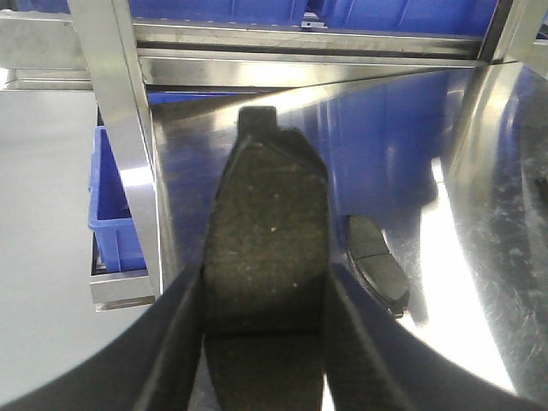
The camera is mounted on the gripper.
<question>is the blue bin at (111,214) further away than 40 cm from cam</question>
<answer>yes</answer>
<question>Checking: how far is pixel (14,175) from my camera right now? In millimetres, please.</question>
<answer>1763 mm</answer>
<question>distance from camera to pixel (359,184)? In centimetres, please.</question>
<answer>47.5 cm</answer>
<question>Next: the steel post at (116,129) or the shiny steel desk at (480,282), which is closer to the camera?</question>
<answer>the shiny steel desk</answer>
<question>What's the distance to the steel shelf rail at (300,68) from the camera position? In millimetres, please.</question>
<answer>625 mm</answer>
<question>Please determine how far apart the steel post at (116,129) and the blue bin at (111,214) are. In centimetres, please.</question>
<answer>33.6 cm</answer>
